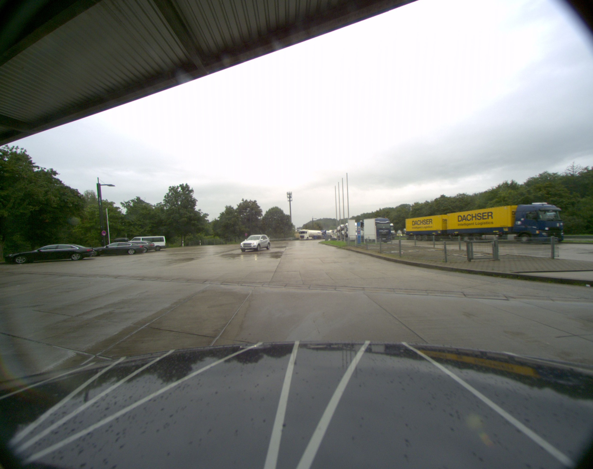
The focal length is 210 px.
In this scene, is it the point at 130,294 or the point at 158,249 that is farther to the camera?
the point at 158,249

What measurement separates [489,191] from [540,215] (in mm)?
25985

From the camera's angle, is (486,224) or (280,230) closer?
(486,224)

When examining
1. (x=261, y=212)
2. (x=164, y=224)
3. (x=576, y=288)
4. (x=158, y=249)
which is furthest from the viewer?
(x=261, y=212)

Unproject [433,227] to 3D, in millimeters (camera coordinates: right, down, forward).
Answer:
(20794, -1338, 31840)

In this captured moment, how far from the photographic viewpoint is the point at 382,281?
7.10 meters

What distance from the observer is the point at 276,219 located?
63480 mm

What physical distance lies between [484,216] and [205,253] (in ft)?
104

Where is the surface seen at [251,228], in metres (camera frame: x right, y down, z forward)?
(-12.75, -2.25, 57.12)

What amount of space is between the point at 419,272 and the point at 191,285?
28.9 ft

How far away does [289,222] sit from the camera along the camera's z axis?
65.3 m

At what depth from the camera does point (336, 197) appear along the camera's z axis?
120 ft

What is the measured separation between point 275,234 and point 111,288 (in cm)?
5581

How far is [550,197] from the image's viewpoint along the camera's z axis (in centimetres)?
3589

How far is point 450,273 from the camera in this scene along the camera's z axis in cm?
784

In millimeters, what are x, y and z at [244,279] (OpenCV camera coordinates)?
(-2082, 1650, 8117)

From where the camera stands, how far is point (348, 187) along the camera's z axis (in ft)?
95.3

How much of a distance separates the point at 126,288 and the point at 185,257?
1138 centimetres

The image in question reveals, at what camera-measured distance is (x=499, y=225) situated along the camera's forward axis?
74.7ft

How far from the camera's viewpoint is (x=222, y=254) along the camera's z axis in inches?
770

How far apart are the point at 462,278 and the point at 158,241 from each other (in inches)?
1266

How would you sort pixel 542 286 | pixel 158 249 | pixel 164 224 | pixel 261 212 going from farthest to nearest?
pixel 261 212, pixel 164 224, pixel 158 249, pixel 542 286

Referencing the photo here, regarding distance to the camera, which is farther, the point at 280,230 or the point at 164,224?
the point at 280,230
